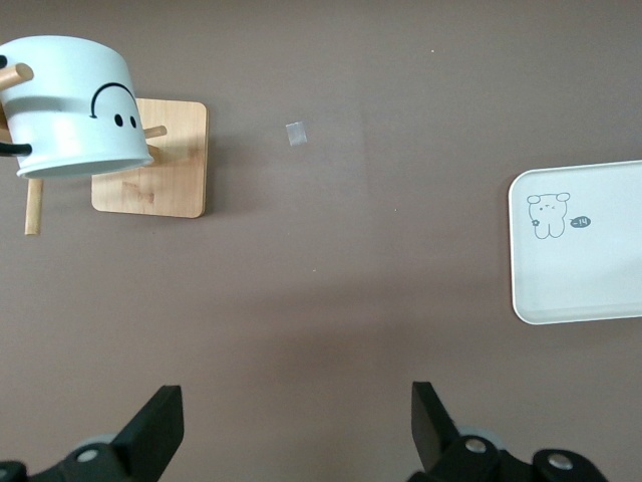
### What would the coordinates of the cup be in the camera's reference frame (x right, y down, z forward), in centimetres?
(-17.6, -8.9, 26.9)

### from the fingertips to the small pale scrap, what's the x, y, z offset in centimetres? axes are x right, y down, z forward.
(-2.7, -21.5, 37.9)

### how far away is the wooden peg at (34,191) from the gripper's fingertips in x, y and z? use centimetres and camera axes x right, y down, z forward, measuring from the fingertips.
(-23.3, -10.8, 15.9)

